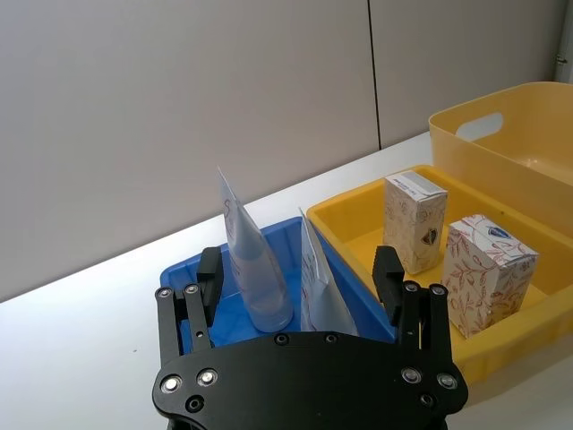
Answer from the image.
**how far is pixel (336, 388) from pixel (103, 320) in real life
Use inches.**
15.9 inches.

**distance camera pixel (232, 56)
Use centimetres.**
48.6 centimetres.

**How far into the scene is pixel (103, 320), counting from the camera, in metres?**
0.422 metres.

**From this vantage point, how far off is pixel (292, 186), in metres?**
0.617 metres.

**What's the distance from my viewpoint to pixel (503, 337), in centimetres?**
24.7 centimetres.

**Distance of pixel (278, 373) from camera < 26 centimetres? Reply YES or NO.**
YES.

